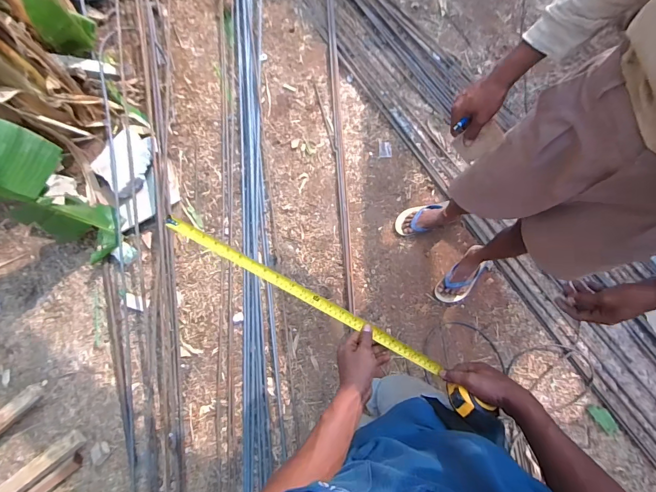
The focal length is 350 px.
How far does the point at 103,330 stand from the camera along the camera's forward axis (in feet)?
4.855

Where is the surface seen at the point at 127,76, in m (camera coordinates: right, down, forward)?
(-0.930, -0.784, 1.643)

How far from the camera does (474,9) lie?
1.970 meters

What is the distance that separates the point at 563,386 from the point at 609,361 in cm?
21.1

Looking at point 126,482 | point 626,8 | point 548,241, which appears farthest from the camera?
point 126,482

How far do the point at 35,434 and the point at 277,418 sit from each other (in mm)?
972

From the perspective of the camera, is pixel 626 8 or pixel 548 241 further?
pixel 548 241

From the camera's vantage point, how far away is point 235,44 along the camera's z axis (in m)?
1.776

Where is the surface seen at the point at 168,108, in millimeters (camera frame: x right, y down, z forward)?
(-741, -639, 1645)

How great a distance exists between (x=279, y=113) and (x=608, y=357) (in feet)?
5.705

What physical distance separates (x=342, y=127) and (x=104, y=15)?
131.8 cm

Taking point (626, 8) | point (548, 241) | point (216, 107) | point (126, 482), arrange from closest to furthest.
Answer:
point (626, 8) → point (548, 241) → point (126, 482) → point (216, 107)

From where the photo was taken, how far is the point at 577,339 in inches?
54.76

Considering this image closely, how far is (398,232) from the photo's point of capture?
5.023ft

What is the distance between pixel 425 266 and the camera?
4.951ft

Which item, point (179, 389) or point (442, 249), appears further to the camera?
point (442, 249)

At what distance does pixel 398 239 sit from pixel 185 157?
40.75 inches

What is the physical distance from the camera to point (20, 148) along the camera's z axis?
1.154m

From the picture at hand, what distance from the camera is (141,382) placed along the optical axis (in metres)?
1.403

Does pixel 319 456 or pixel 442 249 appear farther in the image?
pixel 442 249

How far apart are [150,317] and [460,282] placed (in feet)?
4.131

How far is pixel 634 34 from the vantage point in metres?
0.419

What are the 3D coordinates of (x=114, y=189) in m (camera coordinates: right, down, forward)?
(-0.894, -0.235, 1.483)
